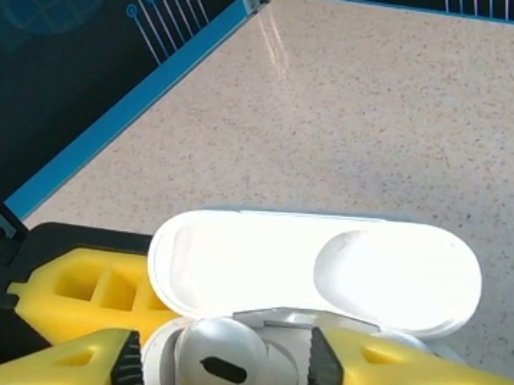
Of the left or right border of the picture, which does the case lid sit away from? left
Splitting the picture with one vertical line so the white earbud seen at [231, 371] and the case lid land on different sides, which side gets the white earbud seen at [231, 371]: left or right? left
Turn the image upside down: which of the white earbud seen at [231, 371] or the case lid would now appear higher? the white earbud
